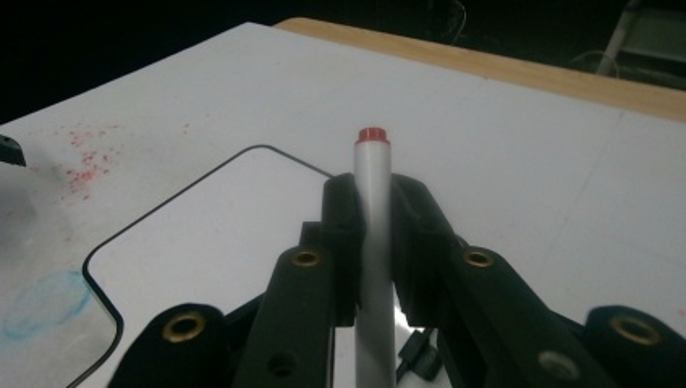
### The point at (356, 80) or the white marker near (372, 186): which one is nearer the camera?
The white marker near (372, 186) is closest.

